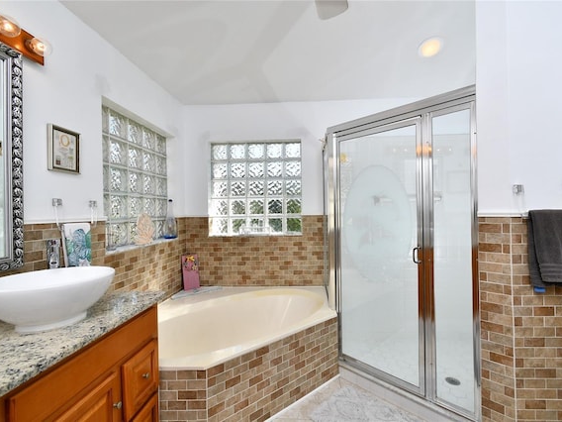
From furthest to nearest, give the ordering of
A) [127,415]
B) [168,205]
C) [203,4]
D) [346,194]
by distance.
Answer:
1. [168,205]
2. [346,194]
3. [203,4]
4. [127,415]

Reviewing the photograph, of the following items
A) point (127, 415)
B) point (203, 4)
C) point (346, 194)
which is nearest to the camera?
point (127, 415)

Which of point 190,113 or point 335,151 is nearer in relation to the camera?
point 335,151

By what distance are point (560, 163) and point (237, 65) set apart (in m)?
2.16

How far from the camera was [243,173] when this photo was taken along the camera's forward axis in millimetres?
2955

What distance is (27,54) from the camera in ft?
4.26

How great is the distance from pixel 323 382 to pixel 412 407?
60 cm

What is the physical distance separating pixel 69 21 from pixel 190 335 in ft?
7.22

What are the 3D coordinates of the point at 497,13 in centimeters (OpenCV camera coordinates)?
(106, -97, 130)

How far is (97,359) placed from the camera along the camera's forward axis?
95cm

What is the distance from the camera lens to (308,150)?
281 cm

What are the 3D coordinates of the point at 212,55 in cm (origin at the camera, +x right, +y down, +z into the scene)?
(-52, -118, 209)

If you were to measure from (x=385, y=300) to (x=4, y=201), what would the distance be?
2262 mm

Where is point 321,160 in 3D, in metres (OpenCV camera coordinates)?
(0.42, -0.52, 2.80)

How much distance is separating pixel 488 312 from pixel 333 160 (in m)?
1.41

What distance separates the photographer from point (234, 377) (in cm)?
153

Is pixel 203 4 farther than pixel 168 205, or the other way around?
pixel 168 205

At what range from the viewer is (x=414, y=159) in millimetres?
1803

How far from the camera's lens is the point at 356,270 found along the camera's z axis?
85.7 inches

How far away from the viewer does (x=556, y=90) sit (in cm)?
124

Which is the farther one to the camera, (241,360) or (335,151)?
(335,151)

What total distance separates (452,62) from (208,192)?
8.30 ft

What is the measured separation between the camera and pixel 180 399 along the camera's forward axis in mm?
1440
